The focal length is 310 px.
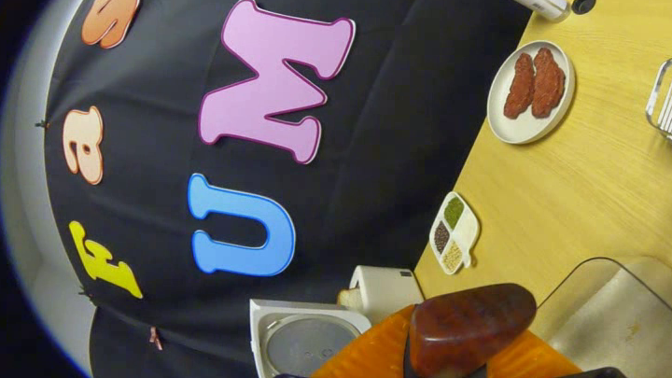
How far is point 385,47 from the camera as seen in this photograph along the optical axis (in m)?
0.58

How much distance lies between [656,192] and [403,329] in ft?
0.98

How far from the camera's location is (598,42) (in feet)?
0.81

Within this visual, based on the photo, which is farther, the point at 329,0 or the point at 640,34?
the point at 329,0

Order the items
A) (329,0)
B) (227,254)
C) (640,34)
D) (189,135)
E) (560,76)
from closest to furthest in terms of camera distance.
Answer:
(640,34)
(560,76)
(329,0)
(189,135)
(227,254)

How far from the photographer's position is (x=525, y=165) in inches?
15.52

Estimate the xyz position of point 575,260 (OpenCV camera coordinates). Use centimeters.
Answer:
(28.0, 10.9, 26.8)

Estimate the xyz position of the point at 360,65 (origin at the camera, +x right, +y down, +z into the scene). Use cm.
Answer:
(3.8, -29.8, 59.7)

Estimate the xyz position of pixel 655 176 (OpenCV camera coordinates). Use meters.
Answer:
(0.315, -0.009, 0.170)

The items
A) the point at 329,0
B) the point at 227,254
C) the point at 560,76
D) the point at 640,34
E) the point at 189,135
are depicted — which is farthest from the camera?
the point at 227,254

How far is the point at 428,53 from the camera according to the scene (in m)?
0.58

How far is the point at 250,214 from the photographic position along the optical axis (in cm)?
74.1

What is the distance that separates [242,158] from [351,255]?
0.40m

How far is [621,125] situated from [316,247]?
733 mm

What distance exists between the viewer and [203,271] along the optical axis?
814 mm

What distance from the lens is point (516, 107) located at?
41.8cm

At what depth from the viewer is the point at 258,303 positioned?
447 mm

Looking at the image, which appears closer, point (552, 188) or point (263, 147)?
point (552, 188)

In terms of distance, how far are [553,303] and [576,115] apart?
0.30 m

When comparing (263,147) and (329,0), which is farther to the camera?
(263,147)

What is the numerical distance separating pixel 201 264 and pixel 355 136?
0.61 m

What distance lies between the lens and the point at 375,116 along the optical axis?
2.117 ft

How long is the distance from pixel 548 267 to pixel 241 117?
67.2 centimetres
